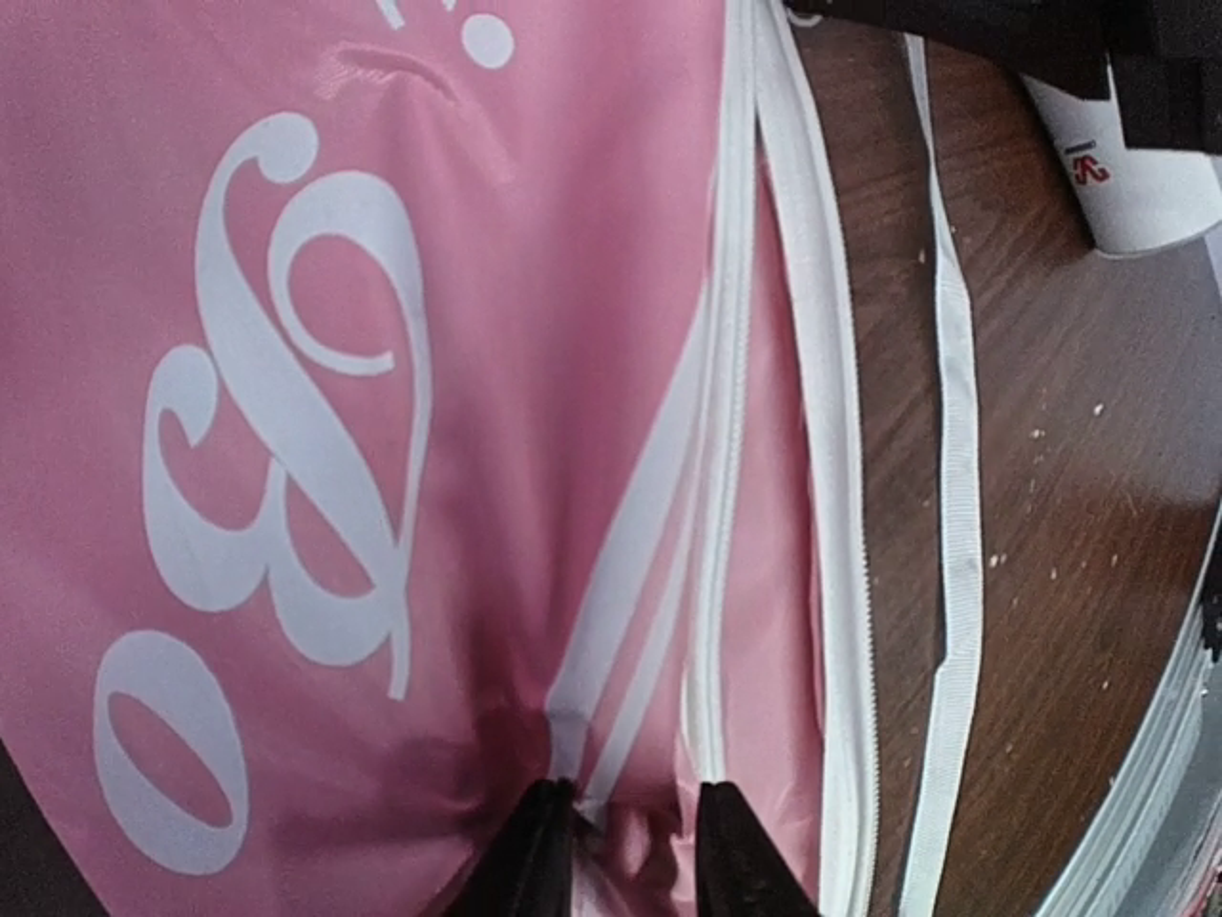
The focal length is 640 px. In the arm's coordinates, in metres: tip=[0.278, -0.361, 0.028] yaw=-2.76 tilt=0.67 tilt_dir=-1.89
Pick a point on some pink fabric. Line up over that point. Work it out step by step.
Pink fabric: at (354, 272)
Spot straight below the gripper: (616, 797)
Gap right in the picture ≈ -0.043 m
Gap up in the picture ≈ 0.084 m
Picture right, in the arm's axes = (cos(yaw), sin(yaw)) = (cos(-2.76), sin(-2.76)) = (-0.928, -0.372)
Picture up, in the arm's axes = (-sin(yaw), cos(yaw)) = (0.372, -0.928)
Move = gap right × picture right + gap up × picture up = -0.043 × (-0.928, -0.372) + 0.084 × (0.372, -0.928) = (0.071, -0.062) m
New position = tip + move = (0.278, -0.361) + (0.071, -0.062) = (0.349, -0.423) m
Distance to move = √(0.071² + (-0.062)²) = 0.094 m
Lined up to begin with (within 0.02 m)? 0.094 ≥ 0.02, so no
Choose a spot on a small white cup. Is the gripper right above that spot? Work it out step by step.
Small white cup: at (1148, 201)
Spot straight below the gripper: (616, 797)
Gap right in the picture ≈ 0.207 m
Gap up in the picture ≈ 0.164 m
Picture right, in the arm's axes = (cos(yaw), sin(yaw)) = (cos(-2.76), sin(-2.76)) = (-0.928, -0.372)
Picture up, in the arm's axes = (-sin(yaw), cos(yaw)) = (0.372, -0.928)
Move = gap right × picture right + gap up × picture up = 0.207 × (-0.928, -0.372) + 0.164 × (0.372, -0.928) = (-0.131, -0.229) m
New position = tip + move = (0.278, -0.361) + (-0.131, -0.229) = (0.147, -0.590) m
Distance to move = √((-0.131)² + (-0.229)²) = 0.264 m
Lined up (within 0.02 m)? 0.264 ≥ 0.02, so no
